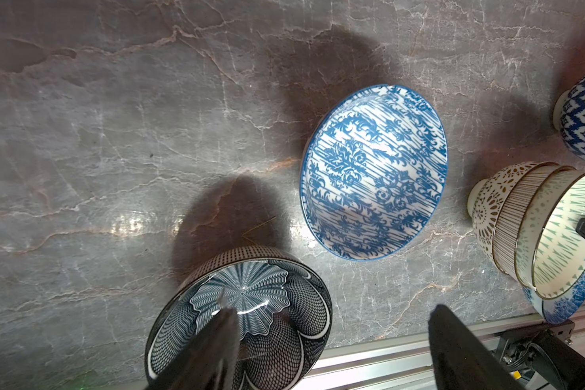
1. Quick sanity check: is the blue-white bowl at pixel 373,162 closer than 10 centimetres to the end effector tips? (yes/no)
No.
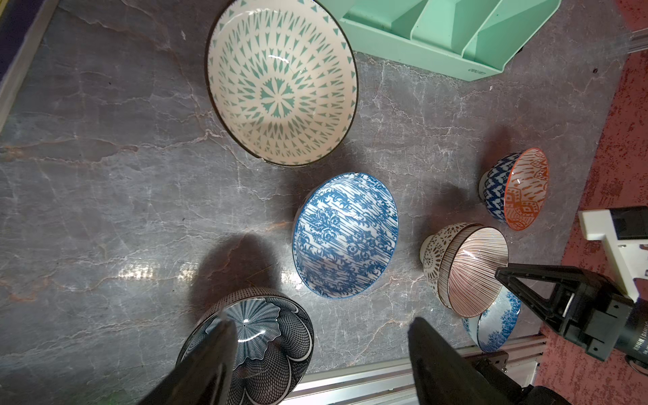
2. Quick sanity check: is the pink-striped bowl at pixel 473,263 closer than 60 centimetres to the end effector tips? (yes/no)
Yes.
